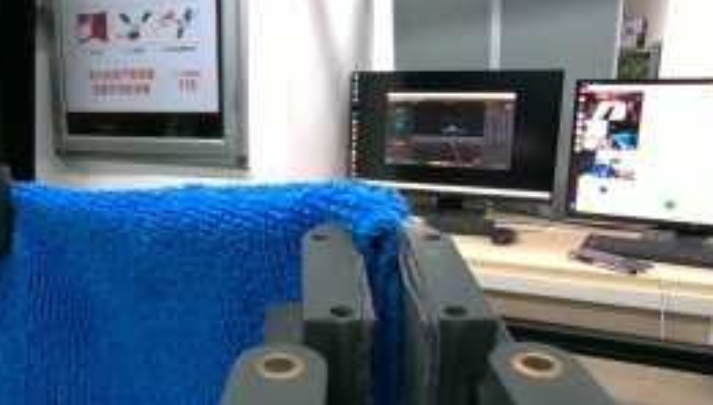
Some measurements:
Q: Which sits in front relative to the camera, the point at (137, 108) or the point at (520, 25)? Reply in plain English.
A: The point at (137, 108) is nearer the lens.
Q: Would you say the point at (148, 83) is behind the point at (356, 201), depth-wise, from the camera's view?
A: yes
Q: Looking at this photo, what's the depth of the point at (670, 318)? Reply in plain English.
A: Estimated at 1.22m.
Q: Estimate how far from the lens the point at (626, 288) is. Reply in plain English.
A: Looks like 1.23m.
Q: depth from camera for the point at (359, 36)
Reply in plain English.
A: Somewhere near 1.95m.
